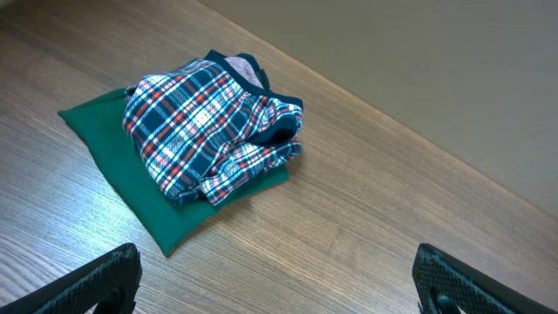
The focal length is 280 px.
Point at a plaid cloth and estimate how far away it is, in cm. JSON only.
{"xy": [212, 127], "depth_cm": 34.7}
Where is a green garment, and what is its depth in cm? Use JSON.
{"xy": [93, 119], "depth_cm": 38.0}
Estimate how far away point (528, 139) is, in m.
0.508
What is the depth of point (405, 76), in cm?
51.5
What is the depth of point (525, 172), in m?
0.563
